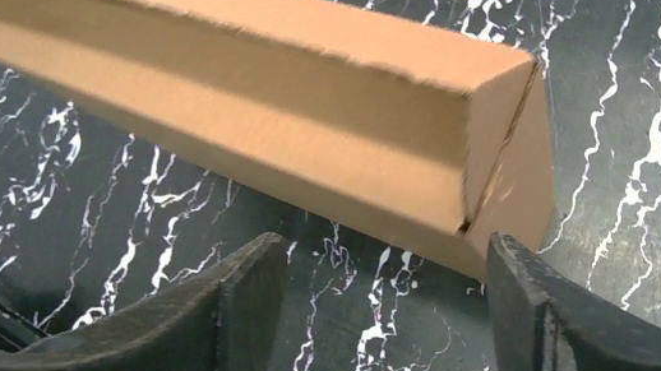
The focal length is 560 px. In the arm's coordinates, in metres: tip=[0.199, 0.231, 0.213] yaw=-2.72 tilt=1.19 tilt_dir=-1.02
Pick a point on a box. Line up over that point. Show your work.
Box: pixel (360, 111)
Spot straight below the gripper: (497, 302)
Error right in the picture: about -0.012 m
Error up in the picture: about 0.045 m
Picture right, in the arm's axes = (cos(yaw), sin(yaw)) = (cos(-2.72), sin(-2.72)) = (-0.912, -0.409)
Picture up, in the arm's axes = (-sin(yaw), cos(yaw)) = (0.409, -0.912)
Move = error right * picture right + error up * picture up = -0.012 * (-0.912, -0.409) + 0.045 * (0.409, -0.912) = (0.029, -0.036) m
Target = tip + move = (0.199, 0.231) + (0.029, -0.036) = (0.228, 0.195) m
Distance to move = sqrt(0.029^2 + (-0.036)^2) = 0.046 m
Already lined up (within 0.02 m)? 0.046 >= 0.02, so no
